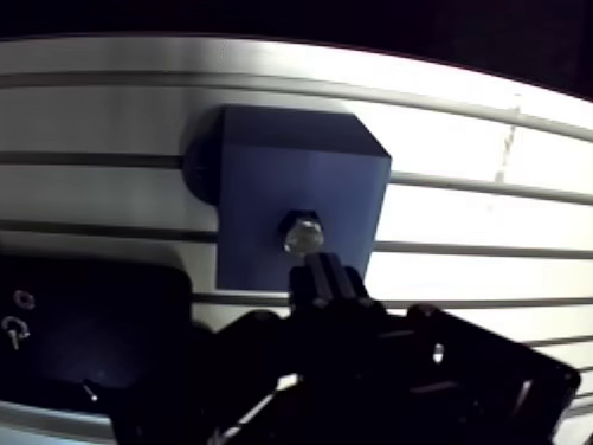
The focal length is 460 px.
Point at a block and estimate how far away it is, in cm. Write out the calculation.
Pixel: (301, 189)
Endpoints: (219, 196), (379, 204)
Span in the image = √((379 - 219)² + (204 - 196)²) = 160 px
Physical span ≈ 7.2 cm
Depth = focal length × physical span / span in the image = 460 × 7.2 / 160 = 20.7 cm
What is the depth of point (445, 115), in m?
0.248
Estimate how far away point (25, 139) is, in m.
0.253
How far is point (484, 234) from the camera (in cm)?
29.0
